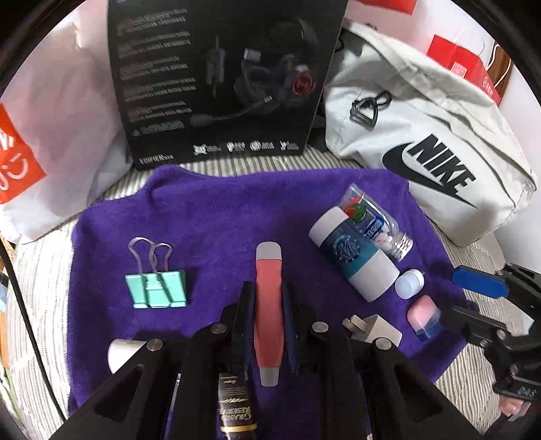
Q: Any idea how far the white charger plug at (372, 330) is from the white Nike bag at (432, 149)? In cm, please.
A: Approximately 20.2cm.
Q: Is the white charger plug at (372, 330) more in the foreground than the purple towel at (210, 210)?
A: Yes
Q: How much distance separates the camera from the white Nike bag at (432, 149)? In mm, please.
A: It's 162mm away.
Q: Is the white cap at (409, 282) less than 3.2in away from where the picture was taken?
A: No
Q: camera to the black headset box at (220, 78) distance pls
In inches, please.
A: That's 5.6in.
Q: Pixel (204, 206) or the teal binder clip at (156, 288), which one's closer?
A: That would be the teal binder clip at (156, 288).
